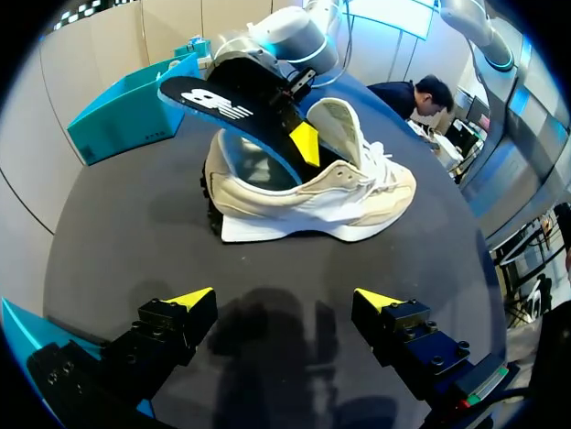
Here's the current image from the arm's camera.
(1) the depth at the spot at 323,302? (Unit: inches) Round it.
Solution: about 8 in
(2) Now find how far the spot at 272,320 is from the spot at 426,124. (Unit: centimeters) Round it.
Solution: about 317 cm
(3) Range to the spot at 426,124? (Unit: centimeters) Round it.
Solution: about 206 cm
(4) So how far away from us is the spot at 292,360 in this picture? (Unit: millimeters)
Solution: about 158 mm
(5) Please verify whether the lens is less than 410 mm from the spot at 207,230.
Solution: yes
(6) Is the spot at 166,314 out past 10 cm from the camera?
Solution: no
